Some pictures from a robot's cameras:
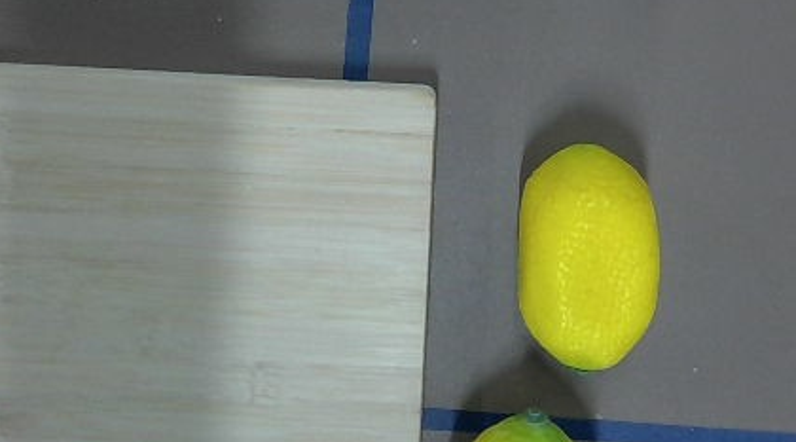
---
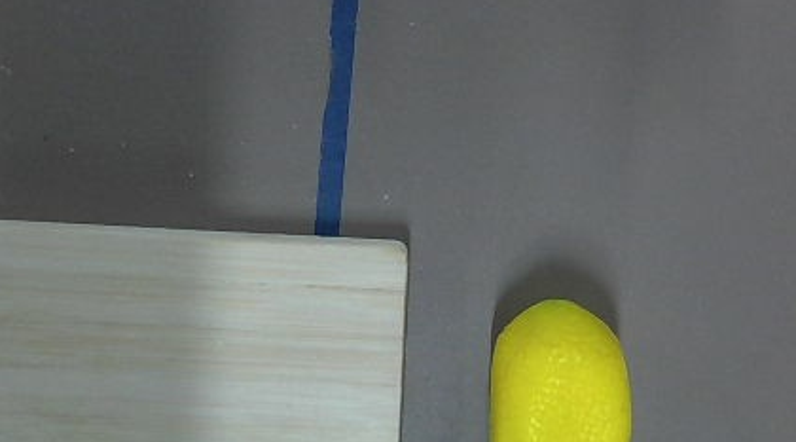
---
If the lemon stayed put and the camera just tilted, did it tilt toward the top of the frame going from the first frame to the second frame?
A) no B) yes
B
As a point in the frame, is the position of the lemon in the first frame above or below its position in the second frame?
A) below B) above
B
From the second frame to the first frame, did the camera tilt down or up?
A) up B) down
B
